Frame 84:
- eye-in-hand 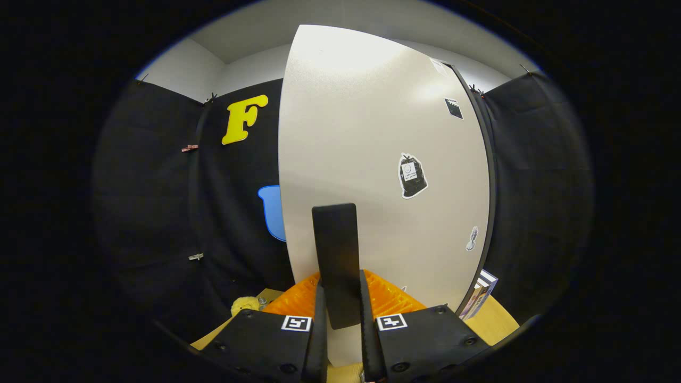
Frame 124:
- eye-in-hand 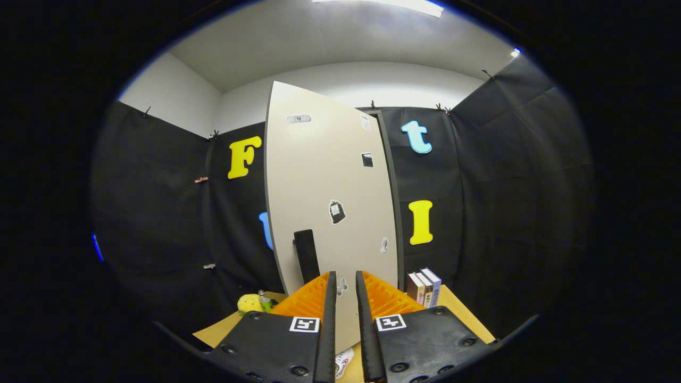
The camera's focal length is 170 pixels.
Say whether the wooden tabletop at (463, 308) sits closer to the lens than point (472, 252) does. Yes.
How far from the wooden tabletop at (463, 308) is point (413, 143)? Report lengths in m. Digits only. 1.179
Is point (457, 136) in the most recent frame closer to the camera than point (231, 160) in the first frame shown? No.
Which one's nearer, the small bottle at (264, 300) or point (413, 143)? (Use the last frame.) small bottle at (264, 300)
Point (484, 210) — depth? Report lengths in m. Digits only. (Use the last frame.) 0.831
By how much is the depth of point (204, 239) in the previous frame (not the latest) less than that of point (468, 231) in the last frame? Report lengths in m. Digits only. 0.282
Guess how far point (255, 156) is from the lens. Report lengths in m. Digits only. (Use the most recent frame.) 1.014
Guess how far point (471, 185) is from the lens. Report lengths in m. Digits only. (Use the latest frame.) 0.949
